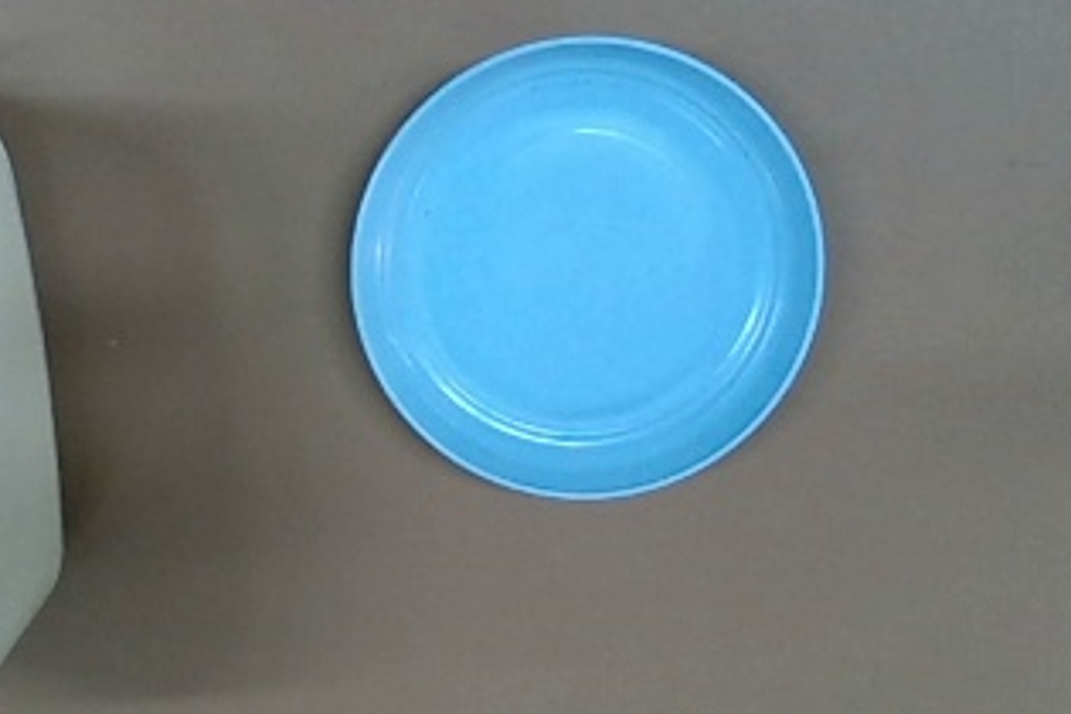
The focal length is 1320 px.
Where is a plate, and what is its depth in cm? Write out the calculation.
Location: (586, 260)
Opposite edges: (351, 268), (824, 268)
Size in pixels = 824 - 351 = 473 px
Physical size ≈ 19.9 cm
Depth = focal length * physical size / size in pixels = 1320 * 19.9 / 473 = 55.5 cm
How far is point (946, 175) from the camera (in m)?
0.57
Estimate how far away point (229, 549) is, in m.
0.61
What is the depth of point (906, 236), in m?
0.57
